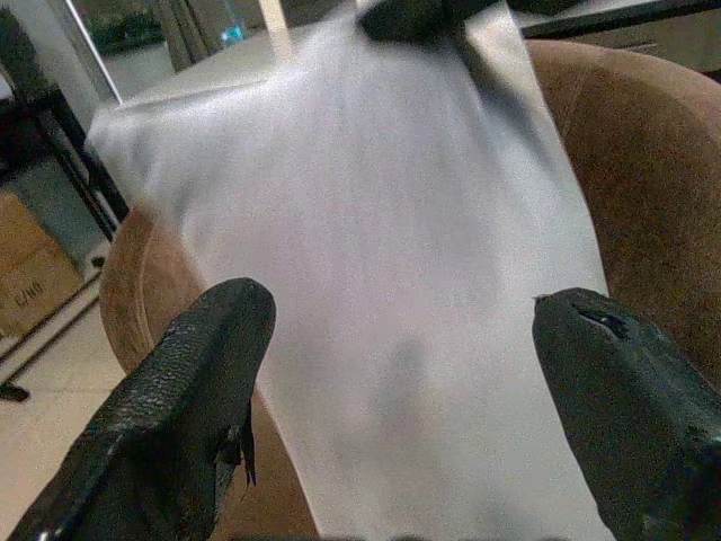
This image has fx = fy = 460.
- Which sits in front relative to the camera, the point at (x=582, y=104) or the point at (x=228, y=386)? Format: JSON
- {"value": "point at (x=228, y=386)"}
- What's the front-to-back distance from the point at (x=631, y=402) to the point at (x=650, y=291), relative to the camera? In centimeters, please. Format: JSON
- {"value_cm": 44.9}
- Looking at this photo, what's the depth of the point at (x=683, y=161)? In centimeters, please. Format: JSON
- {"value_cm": 48.0}
- What's the depth to the point at (x=249, y=299)? In centimeters, please. Format: JSON
- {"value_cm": 8.9}
- For this image, determine the depth of the point at (x=561, y=342). In centimeters, please. Format: JSON
- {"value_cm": 9.0}
- Find the distance between the point at (x=228, y=386) and the point at (x=249, y=299). In centimeters, please. Format: JSON
- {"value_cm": 1.9}
